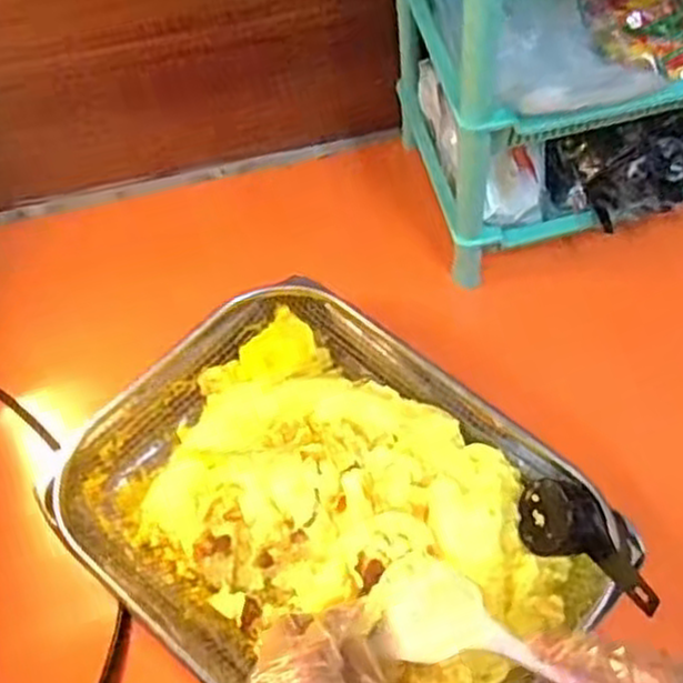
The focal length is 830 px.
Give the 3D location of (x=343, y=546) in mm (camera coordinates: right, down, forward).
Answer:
(2, 148, 585)

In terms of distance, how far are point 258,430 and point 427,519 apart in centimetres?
14.7

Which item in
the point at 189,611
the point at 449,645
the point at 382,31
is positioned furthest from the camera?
the point at 382,31

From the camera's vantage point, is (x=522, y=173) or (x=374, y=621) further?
(x=522, y=173)

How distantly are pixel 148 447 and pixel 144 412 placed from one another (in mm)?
27

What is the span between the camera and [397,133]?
85.5cm

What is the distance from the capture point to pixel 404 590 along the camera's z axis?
548mm

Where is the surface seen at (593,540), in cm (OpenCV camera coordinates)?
(17.0, 13.4, 53.5)

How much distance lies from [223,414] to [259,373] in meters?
0.042

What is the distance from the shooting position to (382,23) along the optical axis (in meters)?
0.793

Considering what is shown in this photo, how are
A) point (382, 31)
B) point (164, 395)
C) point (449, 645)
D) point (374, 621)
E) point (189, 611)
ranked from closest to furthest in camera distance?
point (449, 645) < point (374, 621) < point (189, 611) < point (164, 395) < point (382, 31)

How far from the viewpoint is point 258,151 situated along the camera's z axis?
2.834 ft

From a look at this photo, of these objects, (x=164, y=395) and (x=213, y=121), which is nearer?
(x=164, y=395)

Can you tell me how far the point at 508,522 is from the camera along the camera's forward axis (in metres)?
0.569

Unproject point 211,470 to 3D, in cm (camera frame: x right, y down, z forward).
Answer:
(-9.8, 10.0, 64.1)

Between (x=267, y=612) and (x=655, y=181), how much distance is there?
469mm

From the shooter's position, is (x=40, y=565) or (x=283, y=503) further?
(x=40, y=565)

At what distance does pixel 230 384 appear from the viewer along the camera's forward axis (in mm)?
668

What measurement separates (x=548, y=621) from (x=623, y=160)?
1.263ft

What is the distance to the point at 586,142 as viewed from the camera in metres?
0.696

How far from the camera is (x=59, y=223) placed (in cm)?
85.3

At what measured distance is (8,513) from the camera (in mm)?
728

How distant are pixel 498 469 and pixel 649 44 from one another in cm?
35.0
